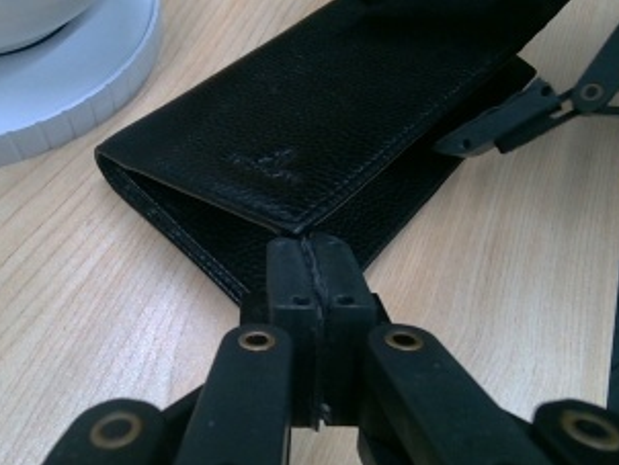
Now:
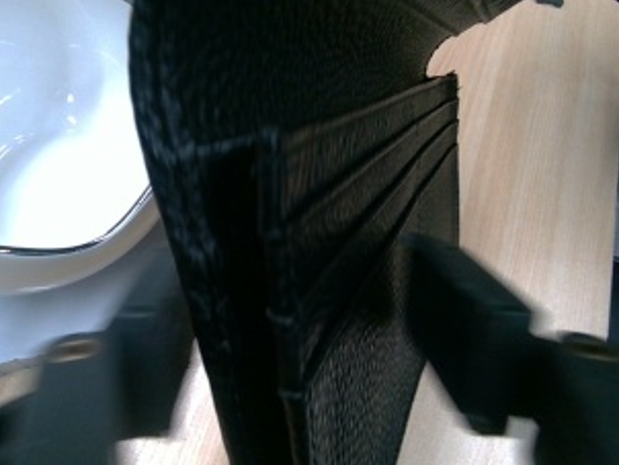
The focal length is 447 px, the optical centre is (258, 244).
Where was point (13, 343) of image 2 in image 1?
out of view
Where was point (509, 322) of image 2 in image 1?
on the gripper
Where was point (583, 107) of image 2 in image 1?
[601, 23]
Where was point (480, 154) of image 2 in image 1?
hidden
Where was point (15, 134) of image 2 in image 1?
out of view
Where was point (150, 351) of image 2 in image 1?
on the gripper
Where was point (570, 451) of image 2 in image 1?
on the gripper
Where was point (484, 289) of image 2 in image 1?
on the gripper
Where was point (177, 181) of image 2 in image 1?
on the gripper
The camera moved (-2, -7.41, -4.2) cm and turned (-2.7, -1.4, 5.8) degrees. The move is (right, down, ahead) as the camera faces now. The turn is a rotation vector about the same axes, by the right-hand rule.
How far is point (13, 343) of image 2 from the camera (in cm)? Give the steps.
Match in image 1: out of view, so can't triangulate
Estimated depth ~ 19.0 cm
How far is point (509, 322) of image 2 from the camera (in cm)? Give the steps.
Match in image 1: it moves with the camera, so can't triangulate
Estimated depth ~ 6.8 cm
